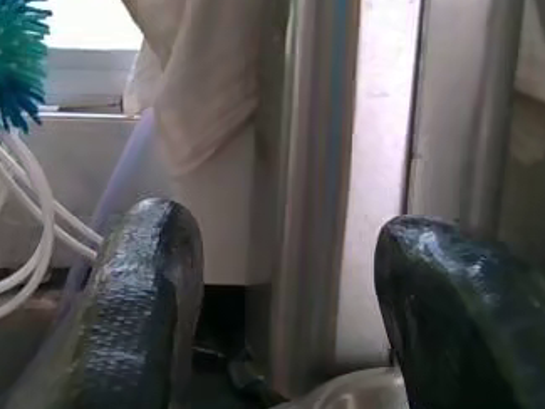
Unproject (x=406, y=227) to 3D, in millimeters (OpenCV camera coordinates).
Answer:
(18, 3, 96)

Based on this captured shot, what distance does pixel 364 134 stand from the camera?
31.1 centimetres

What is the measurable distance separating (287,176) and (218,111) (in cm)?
9.2

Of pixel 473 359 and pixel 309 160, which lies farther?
pixel 309 160

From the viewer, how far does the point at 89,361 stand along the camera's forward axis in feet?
0.193

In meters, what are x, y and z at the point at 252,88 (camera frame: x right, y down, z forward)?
(-0.013, -0.071, 0.408)

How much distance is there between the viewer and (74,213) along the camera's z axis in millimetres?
505

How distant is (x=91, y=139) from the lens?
505 mm

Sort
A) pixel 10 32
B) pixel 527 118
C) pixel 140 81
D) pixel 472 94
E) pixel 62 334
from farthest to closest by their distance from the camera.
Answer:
pixel 140 81, pixel 527 118, pixel 10 32, pixel 472 94, pixel 62 334

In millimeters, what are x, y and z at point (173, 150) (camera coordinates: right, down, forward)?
(-60, -34, 403)

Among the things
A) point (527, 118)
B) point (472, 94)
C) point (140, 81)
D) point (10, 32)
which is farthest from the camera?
point (140, 81)

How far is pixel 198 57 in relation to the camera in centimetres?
39.7

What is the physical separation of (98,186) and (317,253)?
244mm

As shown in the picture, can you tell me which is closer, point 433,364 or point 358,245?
point 433,364

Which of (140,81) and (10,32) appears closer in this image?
(10,32)

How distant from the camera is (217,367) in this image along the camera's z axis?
0.376m

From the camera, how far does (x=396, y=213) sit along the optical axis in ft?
1.045

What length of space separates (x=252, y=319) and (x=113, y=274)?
307 millimetres

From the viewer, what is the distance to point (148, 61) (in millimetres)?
508

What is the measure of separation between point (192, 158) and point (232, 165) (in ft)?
0.083

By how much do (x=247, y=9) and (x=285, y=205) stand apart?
0.451 ft

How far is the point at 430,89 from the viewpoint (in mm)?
312

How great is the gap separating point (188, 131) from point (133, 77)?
15.4cm
